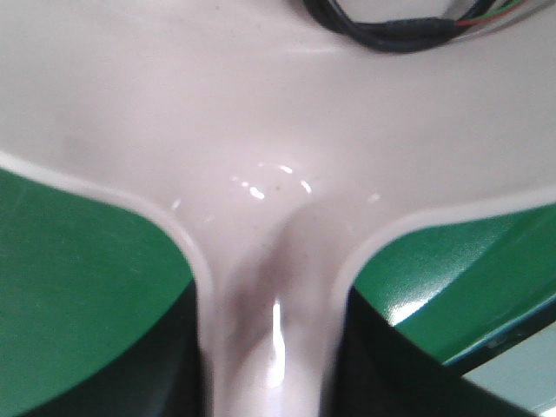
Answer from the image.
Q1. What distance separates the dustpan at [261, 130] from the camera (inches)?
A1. 5 in.

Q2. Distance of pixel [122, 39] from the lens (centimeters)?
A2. 12 cm.

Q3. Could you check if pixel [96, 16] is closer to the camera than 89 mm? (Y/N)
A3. N.

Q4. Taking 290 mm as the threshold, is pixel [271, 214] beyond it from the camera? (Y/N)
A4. N.

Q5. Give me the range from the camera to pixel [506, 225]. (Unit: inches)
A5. 7 in.

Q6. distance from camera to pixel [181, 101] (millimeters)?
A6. 128 mm.

